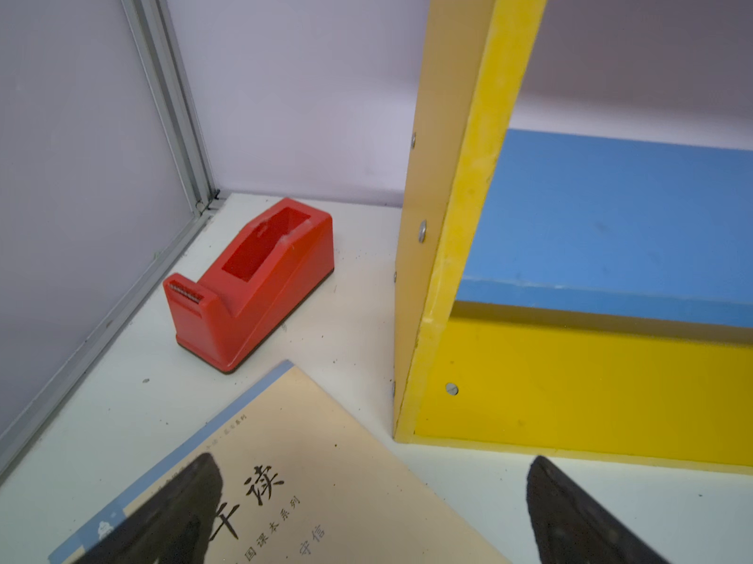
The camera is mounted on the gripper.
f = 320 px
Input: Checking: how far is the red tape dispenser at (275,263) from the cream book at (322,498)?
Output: They're about 16.1cm apart.
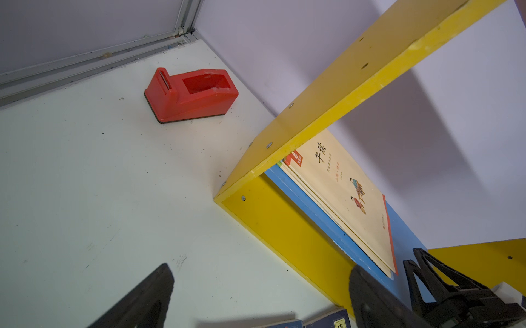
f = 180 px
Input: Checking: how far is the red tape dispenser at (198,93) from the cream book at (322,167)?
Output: They're about 23.9cm apart.
